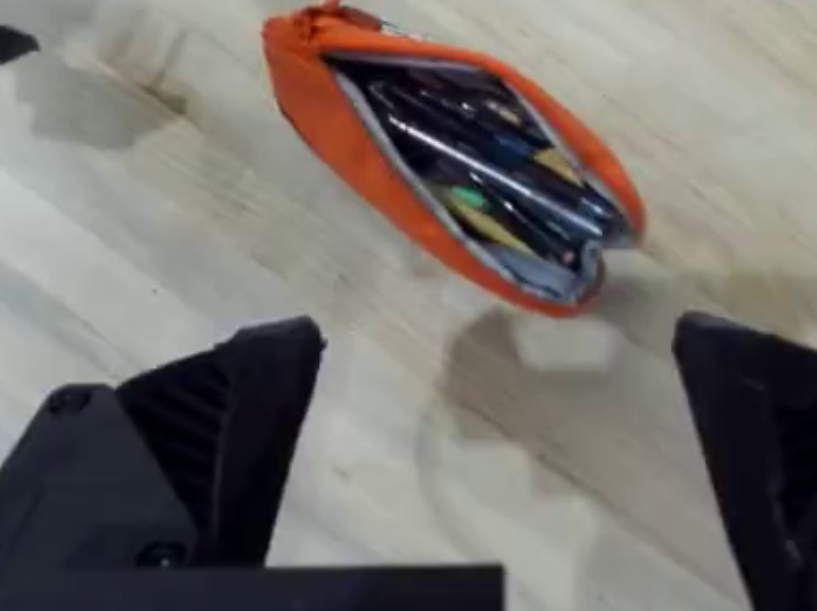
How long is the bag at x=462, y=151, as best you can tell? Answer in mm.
207 mm.

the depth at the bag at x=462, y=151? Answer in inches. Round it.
17 in.

